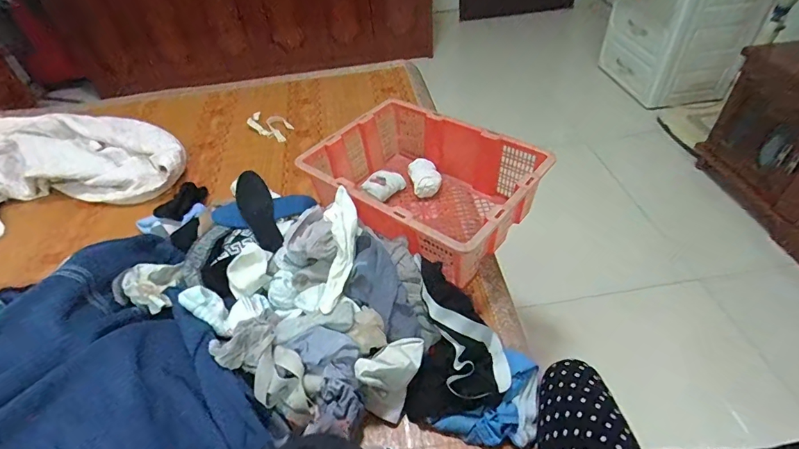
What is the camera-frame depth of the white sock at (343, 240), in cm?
77.9
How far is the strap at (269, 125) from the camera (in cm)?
133.1
